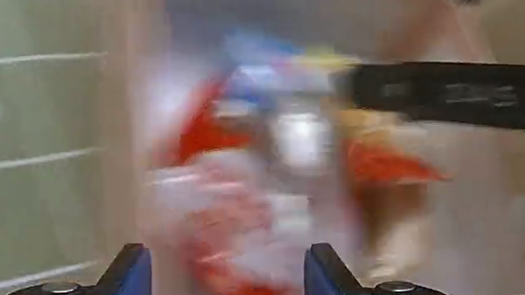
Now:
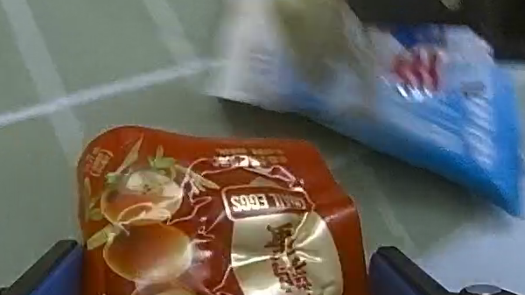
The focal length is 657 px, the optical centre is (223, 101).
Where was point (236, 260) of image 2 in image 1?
out of view
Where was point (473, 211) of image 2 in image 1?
out of view
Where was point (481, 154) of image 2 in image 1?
out of view
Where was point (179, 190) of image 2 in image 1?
out of view
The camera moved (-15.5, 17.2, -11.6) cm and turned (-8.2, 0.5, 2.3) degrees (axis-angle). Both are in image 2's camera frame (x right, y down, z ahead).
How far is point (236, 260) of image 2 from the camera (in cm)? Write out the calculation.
Match in image 1: out of view, so can't triangulate
Estimated depth ≈ 12.9 cm
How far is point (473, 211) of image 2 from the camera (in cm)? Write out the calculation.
Match in image 1: out of view, so can't triangulate
Estimated depth ≈ 26.0 cm
